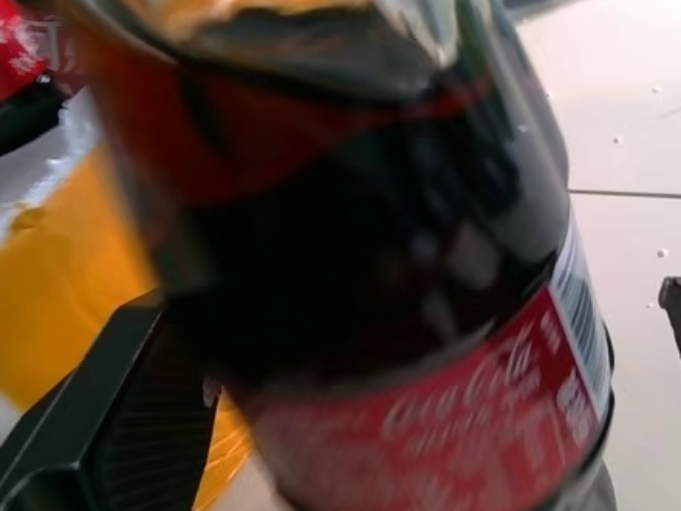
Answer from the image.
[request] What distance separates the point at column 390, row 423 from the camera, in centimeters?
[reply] ~6cm
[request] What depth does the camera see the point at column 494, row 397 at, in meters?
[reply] ~0.06m
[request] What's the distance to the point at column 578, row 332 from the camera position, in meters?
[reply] ~0.07m
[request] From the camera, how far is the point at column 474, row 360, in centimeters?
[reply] ~6cm
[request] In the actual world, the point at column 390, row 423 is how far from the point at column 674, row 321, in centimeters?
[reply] ~6cm
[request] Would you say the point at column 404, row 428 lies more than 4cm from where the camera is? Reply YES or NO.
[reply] YES
